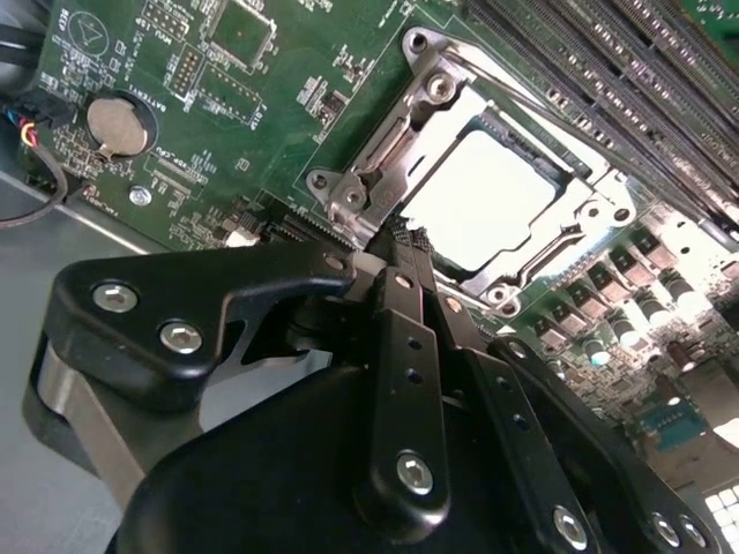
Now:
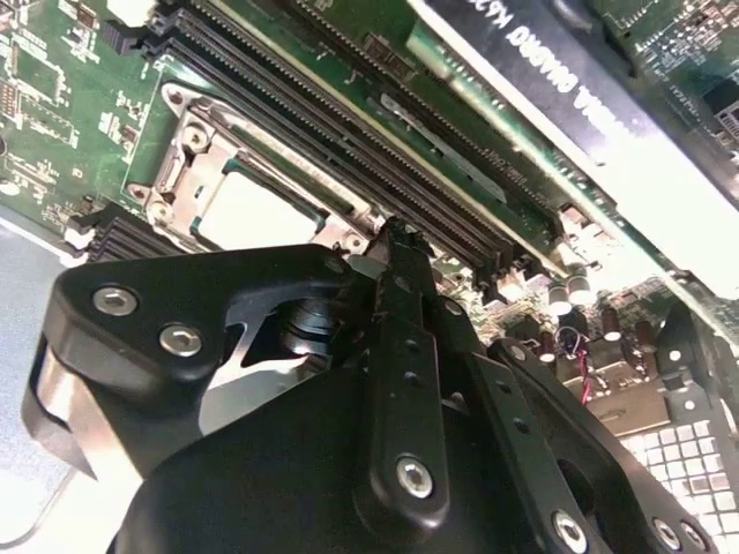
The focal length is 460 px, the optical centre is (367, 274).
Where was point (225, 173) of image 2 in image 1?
[462, 135]
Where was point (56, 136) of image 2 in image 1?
[232, 116]
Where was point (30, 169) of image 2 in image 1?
[179, 166]
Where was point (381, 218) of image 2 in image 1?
[634, 177]
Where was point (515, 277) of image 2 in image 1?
out of view
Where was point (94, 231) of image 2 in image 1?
[259, 234]
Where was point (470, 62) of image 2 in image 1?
out of view
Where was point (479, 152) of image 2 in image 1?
out of view
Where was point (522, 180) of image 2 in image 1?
out of view
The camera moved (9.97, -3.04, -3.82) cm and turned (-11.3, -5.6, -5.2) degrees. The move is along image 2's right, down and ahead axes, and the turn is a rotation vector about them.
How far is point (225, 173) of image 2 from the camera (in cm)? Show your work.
Match in image 1: (462, 135)
Lens distortion: small
Without the rotation = (462, 135) rotated by (11.3, 5.6, 5.2) degrees = (539, 35)
Shift in x = 539 - 225 = 314 px
Pixels from centre = 539 - 367 = 172 px
Depth = (focal length × move right - pixels from centre × move ahead) / shift = (460 × 9.97 - 172 × (-3.82)) / 314 = (4586.2 - (-657.04)) / 314 = 5243.24 / 314 = 16.7 cm
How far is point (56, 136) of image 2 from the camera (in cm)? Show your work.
Match in image 1: (232, 116)
Lens distortion: small
Without the rotation = (232, 116) rotated by (11.3, 5.6, 5.2) degrees = (289, 0)
Shift in x = 289 - 56 = 233 px
Pixels from centre = 289 - 367 = -78 px
Depth = (focal length × move right - pixels from centre × move ahead) / shift = (460 × 9.97 - (-78) × (-3.82)) / 233 = (4586.2 - 297.96) / 233 = 4288.24 / 233 = 18.4 cm
